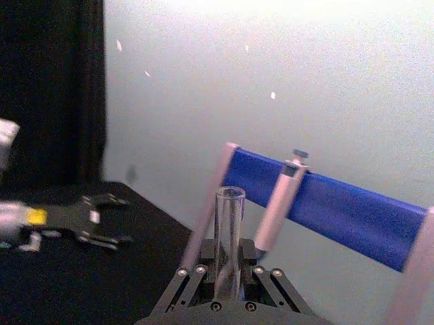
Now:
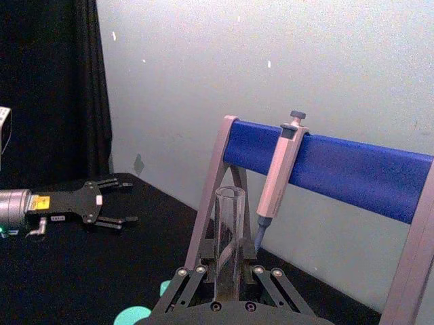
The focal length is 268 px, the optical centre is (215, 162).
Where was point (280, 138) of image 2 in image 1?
[281, 174]
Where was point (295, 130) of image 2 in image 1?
[296, 168]
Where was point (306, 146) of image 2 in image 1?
[306, 185]
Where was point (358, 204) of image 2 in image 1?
[352, 246]
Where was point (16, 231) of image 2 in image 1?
[8, 245]
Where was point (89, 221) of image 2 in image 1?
[83, 238]
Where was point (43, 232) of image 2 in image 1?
[35, 248]
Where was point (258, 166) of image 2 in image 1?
[258, 198]
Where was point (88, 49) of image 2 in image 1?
[91, 55]
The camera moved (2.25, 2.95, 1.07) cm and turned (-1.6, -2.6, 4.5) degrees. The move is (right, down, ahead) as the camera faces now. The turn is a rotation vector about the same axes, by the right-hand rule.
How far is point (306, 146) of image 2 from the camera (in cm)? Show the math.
In image 1: (306, 185)
Lens distortion: small
Without the rotation = (306, 185) rotated by (1.6, 2.6, -4.5) degrees = (321, 170)
Shift in y = 170 - 146 = 24 px
Pixels from centre = 170 - 162 = 8 px
Depth = (focal length * move down - pixels from centre * move ahead) / shift = (268 * 2.95 - 8 * 1.07) / 24 = (790.6 - 8.56) / 24 = 782.04 / 24 = 32.6 cm
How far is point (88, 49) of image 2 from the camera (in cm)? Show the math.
In image 1: (91, 55)
Lens distortion: small
Without the rotation = (91, 55) rotated by (1.6, 2.6, -4.5) degrees = (96, 58)
Shift in y = 58 - 49 = 9 px, too small to triangulate
Depth by eye: about 93.0 cm
